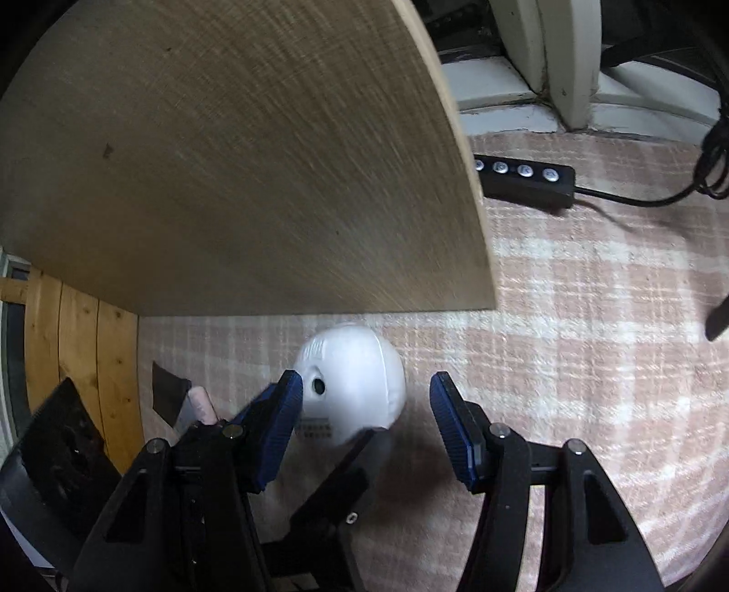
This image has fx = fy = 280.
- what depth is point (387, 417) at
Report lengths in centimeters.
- Roughly 11.2 cm
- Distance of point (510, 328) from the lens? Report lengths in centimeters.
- Roughly 11.5 cm
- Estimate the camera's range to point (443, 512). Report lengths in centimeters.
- Roughly 11.3 cm
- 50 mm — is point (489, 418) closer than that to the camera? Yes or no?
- No
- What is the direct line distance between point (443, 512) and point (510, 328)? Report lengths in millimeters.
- Roughly 103 mm
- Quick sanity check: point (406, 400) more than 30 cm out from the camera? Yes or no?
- No
